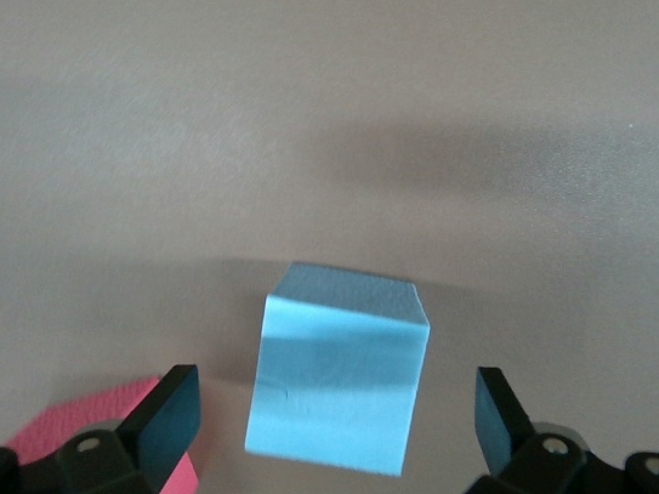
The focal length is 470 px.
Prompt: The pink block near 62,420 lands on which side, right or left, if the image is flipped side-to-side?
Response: right

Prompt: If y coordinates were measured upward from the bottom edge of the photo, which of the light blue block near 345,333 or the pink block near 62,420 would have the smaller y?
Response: the pink block

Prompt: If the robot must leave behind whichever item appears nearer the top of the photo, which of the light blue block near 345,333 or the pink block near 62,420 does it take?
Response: the pink block

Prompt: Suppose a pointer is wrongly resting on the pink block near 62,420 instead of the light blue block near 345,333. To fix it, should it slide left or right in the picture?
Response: right

